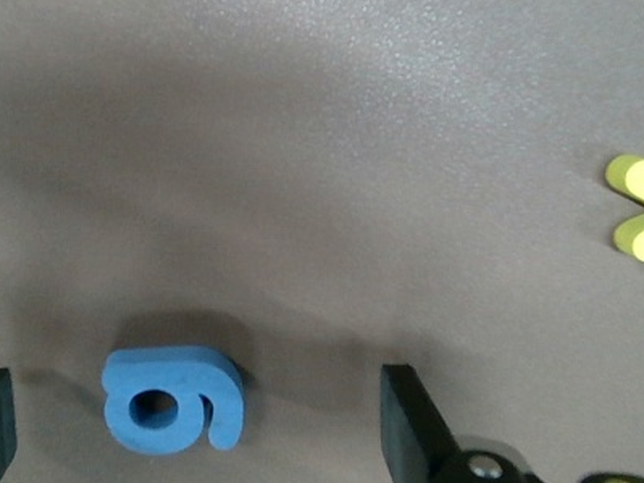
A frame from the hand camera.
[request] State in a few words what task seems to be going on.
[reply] Picking up a foam letter
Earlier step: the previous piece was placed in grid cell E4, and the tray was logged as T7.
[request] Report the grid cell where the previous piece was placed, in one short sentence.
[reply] The previous piece was placed in grid cell E4.
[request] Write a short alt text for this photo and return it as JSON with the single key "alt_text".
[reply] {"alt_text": "A blue foam letter lies on a plain grey surface near dark gripper fingers, with part of a yellow object at the right edge."}
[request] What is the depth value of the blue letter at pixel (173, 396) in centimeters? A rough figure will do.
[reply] about 15 cm
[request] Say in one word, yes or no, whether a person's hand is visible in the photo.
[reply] No
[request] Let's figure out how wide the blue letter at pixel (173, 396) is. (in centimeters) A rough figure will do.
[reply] about 3 cm
